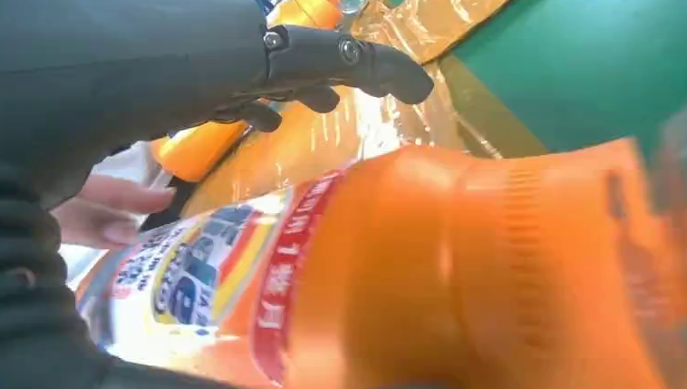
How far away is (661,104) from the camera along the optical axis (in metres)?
0.137

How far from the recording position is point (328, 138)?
0.303 m

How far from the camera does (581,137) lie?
0.497 ft

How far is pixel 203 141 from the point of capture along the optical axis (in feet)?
1.490

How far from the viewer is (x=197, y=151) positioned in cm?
45.6
